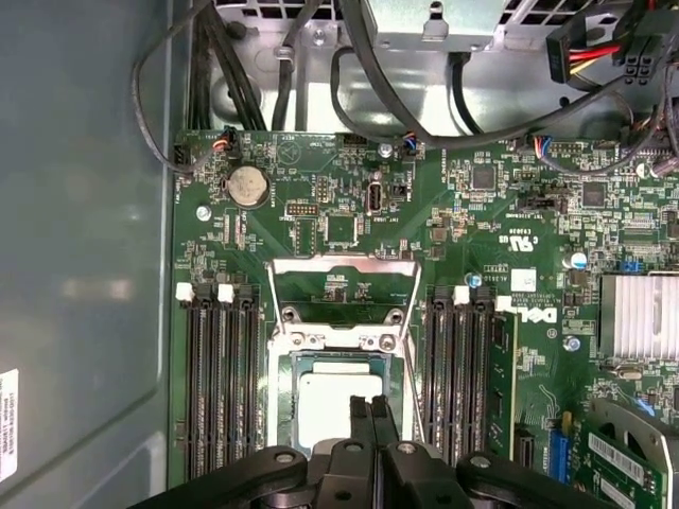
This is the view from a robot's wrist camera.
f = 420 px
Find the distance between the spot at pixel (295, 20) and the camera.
0.224m.
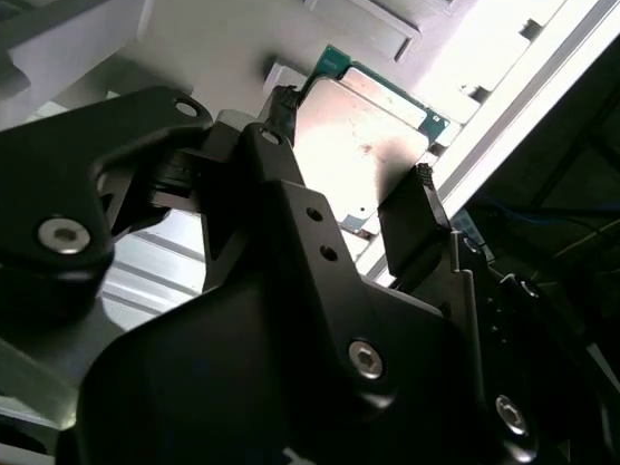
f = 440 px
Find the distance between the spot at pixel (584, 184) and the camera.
1.196m.
